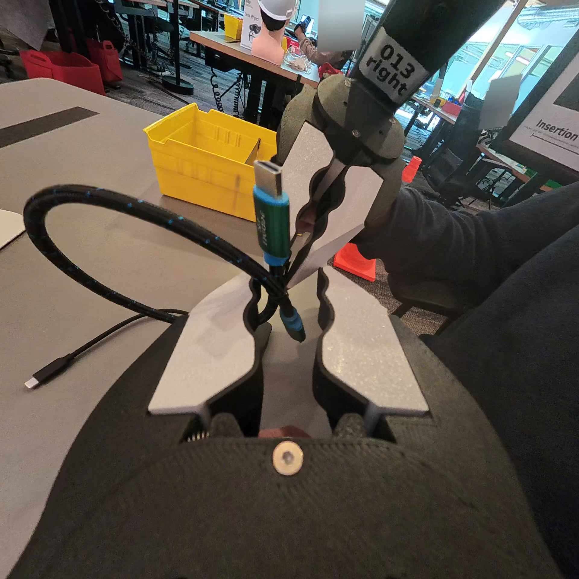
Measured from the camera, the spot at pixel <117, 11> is 89.1 in away.
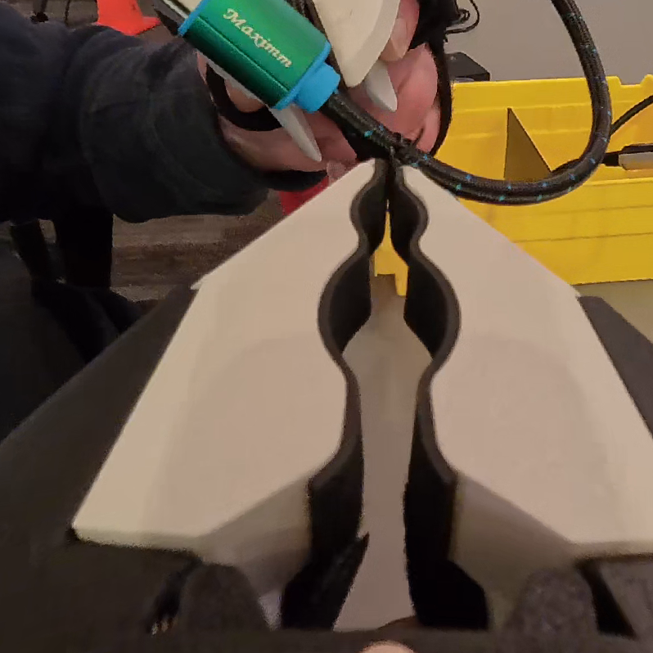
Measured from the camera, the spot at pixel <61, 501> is 2.9 in away.
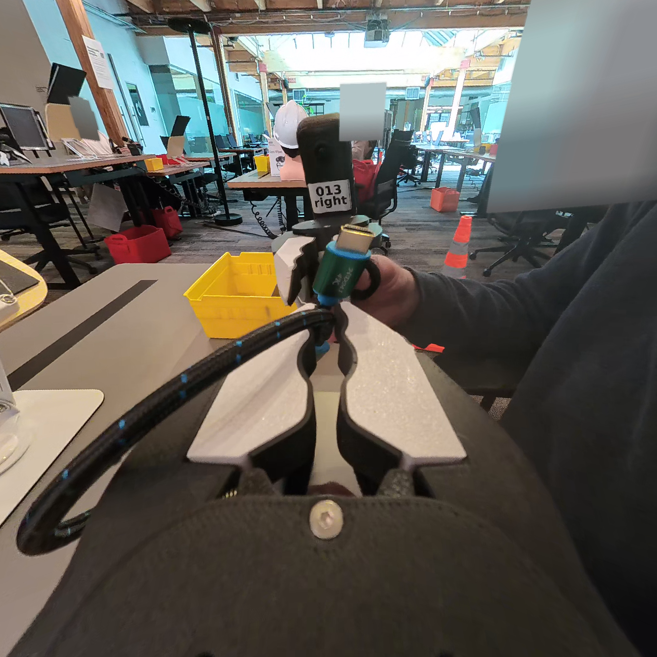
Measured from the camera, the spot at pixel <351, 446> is 2.8 in away.
